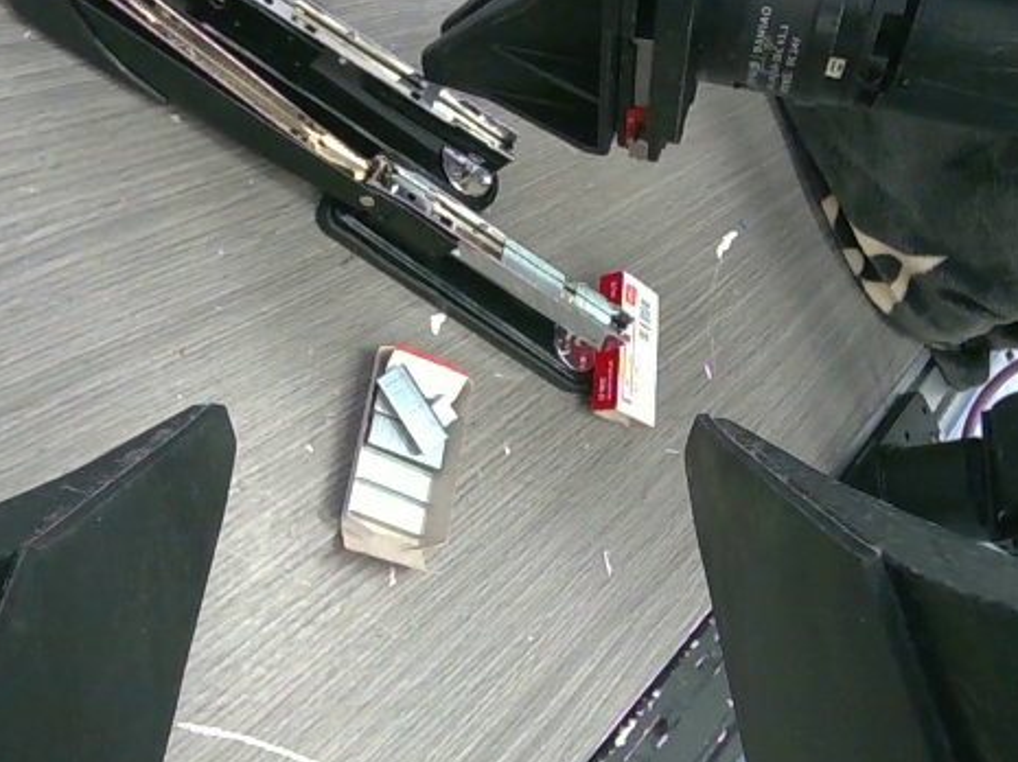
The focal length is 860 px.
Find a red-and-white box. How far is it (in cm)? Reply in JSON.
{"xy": [627, 368], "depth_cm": 40.0}
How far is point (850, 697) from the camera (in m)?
0.086
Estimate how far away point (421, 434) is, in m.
0.335
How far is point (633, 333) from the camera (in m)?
0.408
